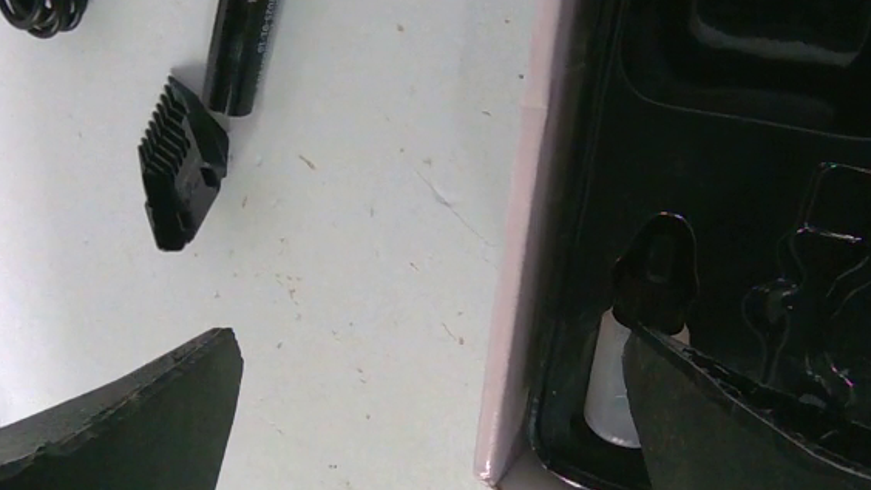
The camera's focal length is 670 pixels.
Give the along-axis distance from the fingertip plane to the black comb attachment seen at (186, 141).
Looks like 4.5 inches.

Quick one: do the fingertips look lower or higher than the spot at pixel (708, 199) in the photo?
In the photo, the fingertips appear lower than the spot at pixel (708, 199).

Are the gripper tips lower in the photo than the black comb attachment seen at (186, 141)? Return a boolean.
True.

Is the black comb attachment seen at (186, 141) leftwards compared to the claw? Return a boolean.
true

